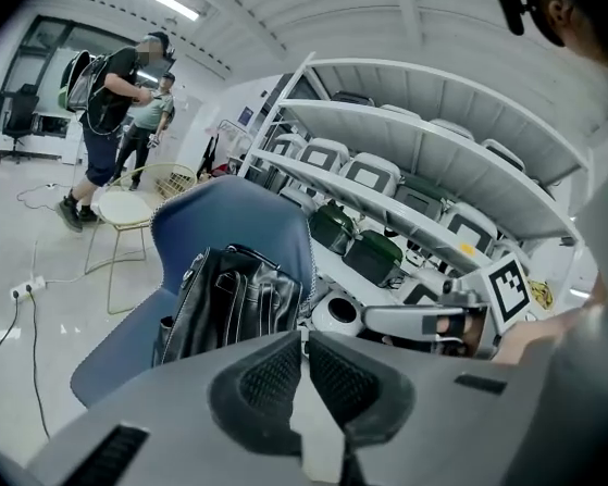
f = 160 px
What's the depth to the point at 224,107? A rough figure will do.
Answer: about 3.07 m
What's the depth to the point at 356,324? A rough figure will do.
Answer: about 0.85 m
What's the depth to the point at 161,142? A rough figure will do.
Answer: about 2.31 m
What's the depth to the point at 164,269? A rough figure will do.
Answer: about 0.39 m
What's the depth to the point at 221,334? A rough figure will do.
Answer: about 0.24 m
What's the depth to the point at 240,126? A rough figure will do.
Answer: about 3.68 m
